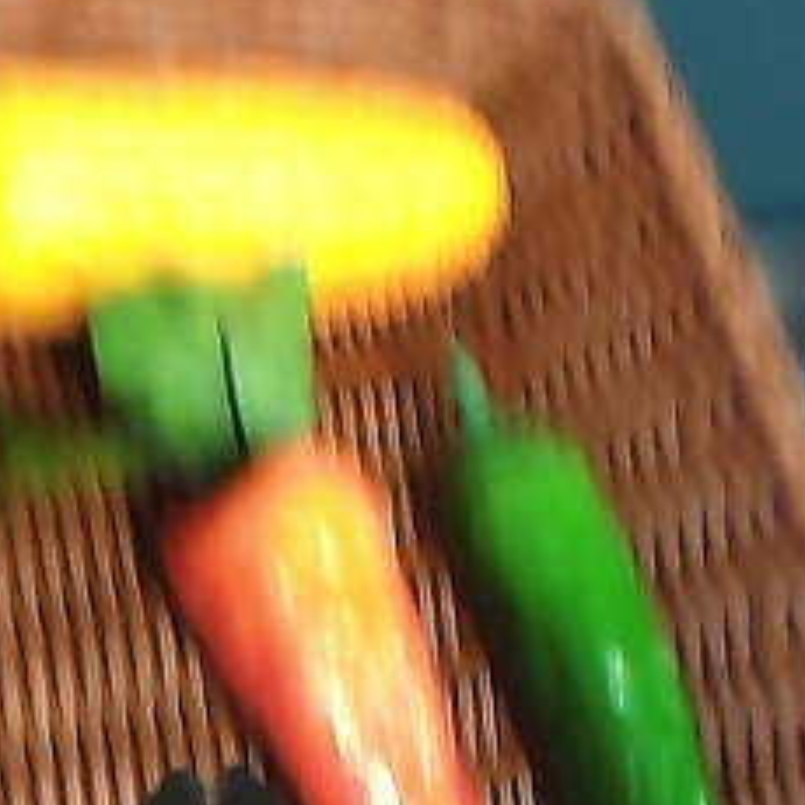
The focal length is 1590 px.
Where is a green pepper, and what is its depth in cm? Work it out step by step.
Pixel: (561, 603)
Endpoints: (544, 773), (697, 735)
Size in the image = √((697 - 544)² + (773 - 735)²) = 158 px
Physical size ≈ 3.1 cm
Distance = focal length × physical size / size in the image = 1590 × 3.1 / 158 = 31.2 cm
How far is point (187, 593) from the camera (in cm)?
28.2
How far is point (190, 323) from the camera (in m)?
0.281
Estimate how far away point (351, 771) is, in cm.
27.4
